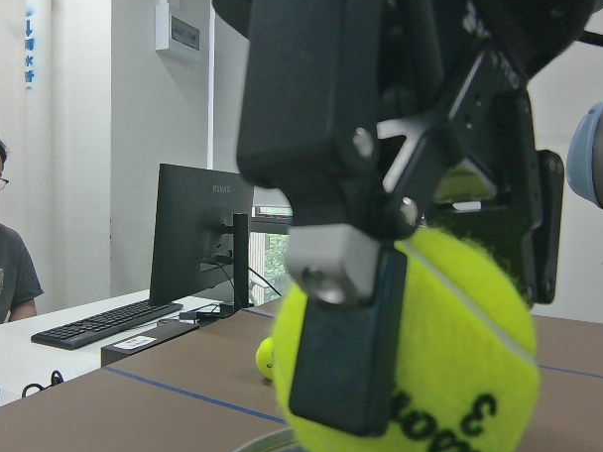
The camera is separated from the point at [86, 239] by 2362 mm.
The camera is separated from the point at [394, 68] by 125 mm.
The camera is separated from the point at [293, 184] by 97 mm.
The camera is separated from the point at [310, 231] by 99 mm.
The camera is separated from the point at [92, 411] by 603 mm.
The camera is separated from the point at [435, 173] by 113 mm.
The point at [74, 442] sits 531 mm from the camera.
